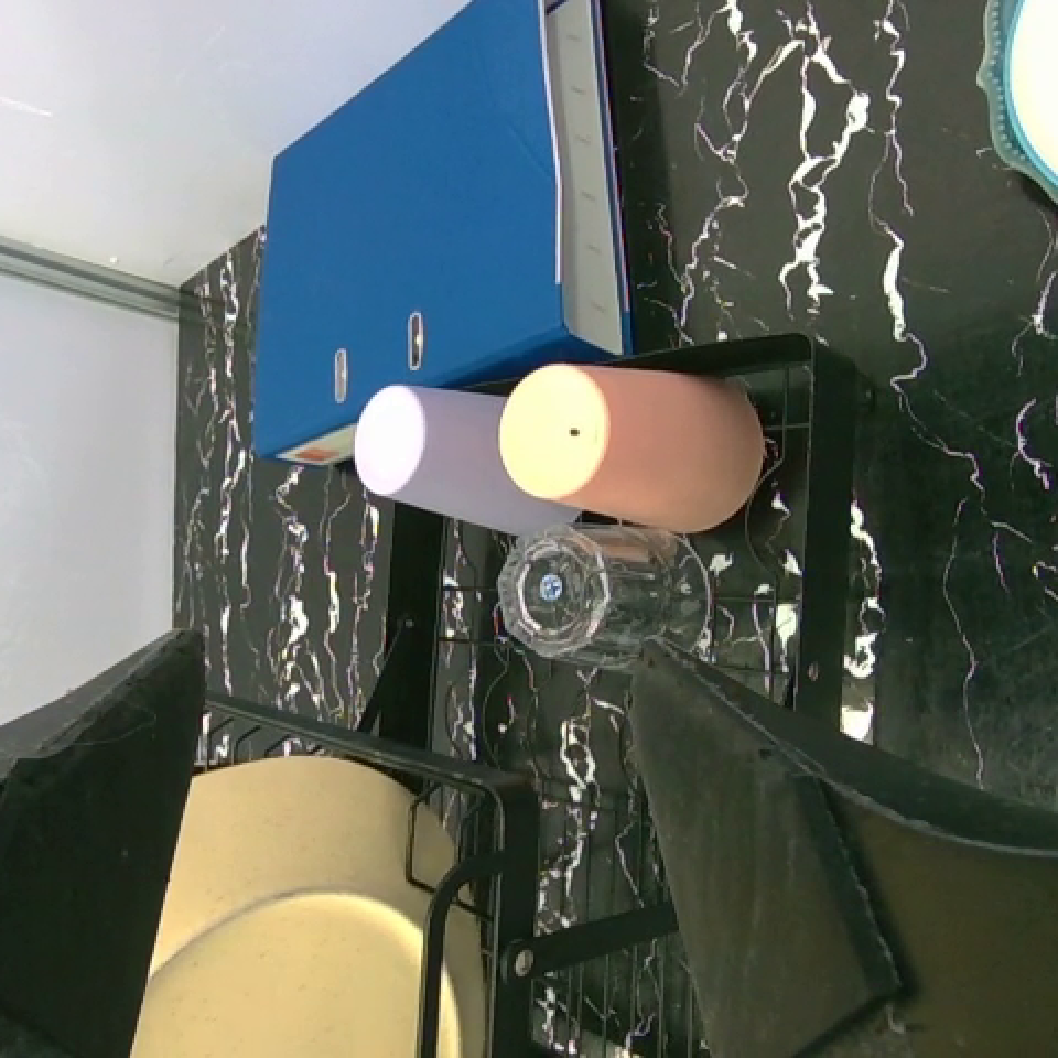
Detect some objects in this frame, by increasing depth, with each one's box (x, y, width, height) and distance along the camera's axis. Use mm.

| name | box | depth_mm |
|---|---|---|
| beige plate | [134, 756, 351, 302] | 226 |
| clear glass cup | [498, 525, 212, 143] | 412 |
| black metal dish rack | [201, 335, 665, 723] | 571 |

